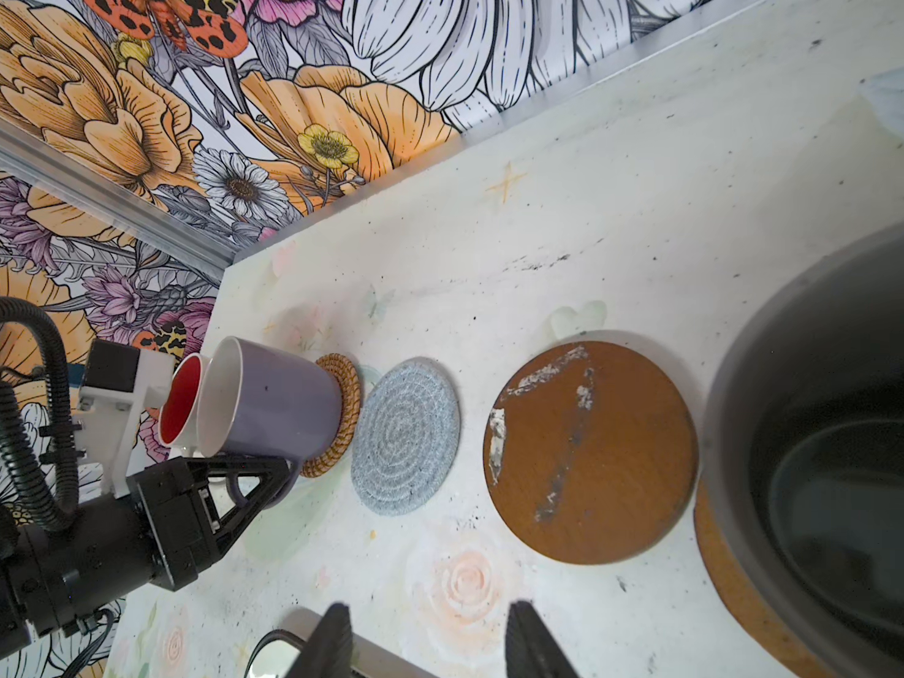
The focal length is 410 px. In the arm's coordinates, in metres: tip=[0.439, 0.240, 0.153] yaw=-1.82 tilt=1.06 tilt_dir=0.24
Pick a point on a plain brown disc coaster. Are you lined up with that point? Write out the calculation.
Plain brown disc coaster: pixel (592, 473)
Where the gripper would land if lowered vertically: (615, 600)
Gap right in the picture ≈ 0.002 m
Gap up in the picture ≈ 0.054 m
Picture right, in the arm's axes = (cos(yaw), sin(yaw)) = (cos(-1.82), sin(-1.82)) = (-0.247, -0.969)
Picture up, in the arm's axes = (-sin(yaw), cos(yaw)) = (0.969, -0.247)
Move = gap right × picture right + gap up × picture up = 0.002 × (-0.247, -0.969) + 0.054 × (0.969, -0.247) = (0.052, -0.015) m
New position = tip + move = (0.439, 0.240) + (0.052, -0.015) = (0.491, 0.225) m
Distance to move = √(0.052² + (-0.015)²) = 0.054 m
Lined up (within 0.02 m)? 0.054 ≥ 0.02, so no
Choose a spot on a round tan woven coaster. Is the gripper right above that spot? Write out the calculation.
Round tan woven coaster: pixel (314, 471)
Where the gripper would land if lowered vertically: (615, 600)
Gap right in the picture ≈ -0.237 m
Gap up in the picture ≈ 0.092 m
Picture right, in the arm's axes = (cos(yaw), sin(yaw)) = (cos(-1.82), sin(-1.82)) = (-0.247, -0.969)
Picture up, in the arm's axes = (-sin(yaw), cos(yaw)) = (0.969, -0.247)
Move = gap right × picture right + gap up × picture up = -0.237 × (-0.247, -0.969) + 0.092 × (0.969, -0.247) = (0.148, 0.207) m
New position = tip + move = (0.439, 0.240) + (0.148, 0.207) = (0.587, 0.447) m
Distance to move = √(0.148² + 0.207²) = 0.254 m
Lined up (within 0.02 m)? 0.254 ≥ 0.02, so no
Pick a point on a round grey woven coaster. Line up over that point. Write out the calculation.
Round grey woven coaster: pixel (408, 425)
Where the gripper would land if lowered vertically: (615, 600)
Gap right in the picture ≈ -0.125 m
Gap up in the picture ≈ 0.106 m
Picture right, in the arm's axes = (cos(yaw), sin(yaw)) = (cos(-1.82), sin(-1.82)) = (-0.247, -0.969)
Picture up, in the arm's axes = (-sin(yaw), cos(yaw)) = (0.969, -0.247)
Move = gap right × picture right + gap up × picture up = -0.125 × (-0.247, -0.969) + 0.106 × (0.969, -0.247) = (0.134, 0.095) m
New position = tip + move = (0.439, 0.240) + (0.134, 0.095) = (0.573, 0.335) m
Distance to move = √(0.134² + 0.095²) = 0.164 m
Lined up to begin with (within 0.02 m)? 0.164 ≥ 0.02, so no
